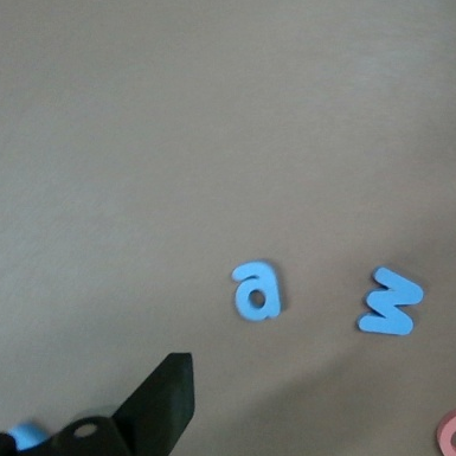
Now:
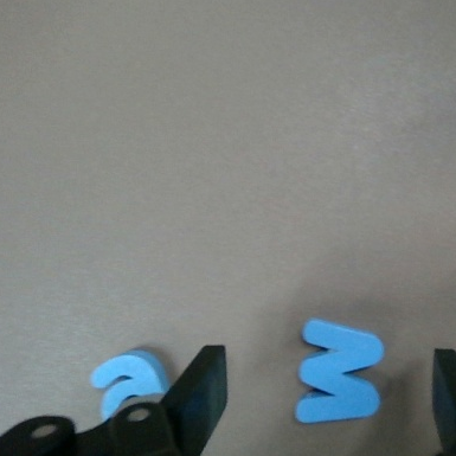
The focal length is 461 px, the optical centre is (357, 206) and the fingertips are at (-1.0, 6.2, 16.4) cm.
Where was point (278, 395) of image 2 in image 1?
[348, 309]
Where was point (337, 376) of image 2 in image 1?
[390, 306]
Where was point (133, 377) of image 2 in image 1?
[260, 277]
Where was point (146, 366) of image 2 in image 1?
[269, 272]
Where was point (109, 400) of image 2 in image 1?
[242, 289]
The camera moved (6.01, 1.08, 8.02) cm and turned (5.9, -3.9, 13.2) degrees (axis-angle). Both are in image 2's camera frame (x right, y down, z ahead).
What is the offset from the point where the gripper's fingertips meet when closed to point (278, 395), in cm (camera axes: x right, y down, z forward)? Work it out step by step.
In image 1: (348, 309)
Lens distortion: small
Corrected for the turn = (348, 309) rotated by (-5.9, 3.9, -13.2) degrees = (409, 356)
Shift in x = 409 − 278 = 131 px
Pixels from centre = 409 − 357 = 52 px
Depth = (focal length × move right − pixels from centre × move ahead) ÷ shift = (461 × 6.01 − 52 × 8.02) ÷ 131 = (2770.61 − 417.04) ÷ 131 = 2353.57 ÷ 131 = 18.0 cm
Right of the camera = (x − centre x) × depth ÷ focal length = (278 − 357) × 18.0 ÷ 461 = -3.1 cm
Down from the camera = (y − centre y) × depth ÷ focal length = (395 − 206) × 18.0 ÷ 461 = 7.4 cm
Offset = (right, down, depth) − fingertips = (-3.1, 7.4, 18.0) − (-1.0, 6.2, 16.4) = (-2.1, 1.2, 1.6) cm
Between the fingers? maybe
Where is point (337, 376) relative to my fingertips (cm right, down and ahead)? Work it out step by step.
In image 1: (390, 306)
Lens distortion: small
Corrected for the turn = (390, 306) rotated by (-5.9, 3.9, -13.2) degrees = (451, 343)
Shift in x = 451 − 337 = 114 px
Pixels from centre = 451 − 357 = 94 px
Depth = (focal length × move right − pixels from centre × move ahead) ÷ shift = (461 × 6.01 − 94 × 8.02) ÷ 114 = (2770.61 − 753.88) ÷ 114 = 2016.73 ÷ 114 = 17.7 cm
Right of the camera = (x − centre x) × depth ÷ focal length = (337 − 357) × 17.7 ÷ 461 = -0.8 cm
Down from the camera = (y − centre y) × depth ÷ focal length = (376 − 206) × 17.7 ÷ 461 = 6.5 cm
Offset = (right, down, depth) − fingertips = (-0.8, 6.5, 17.7) − (-1.0, 6.2, 16.4) = (0.2, 0.3, 1.3) cm
Between the fingers? maybe
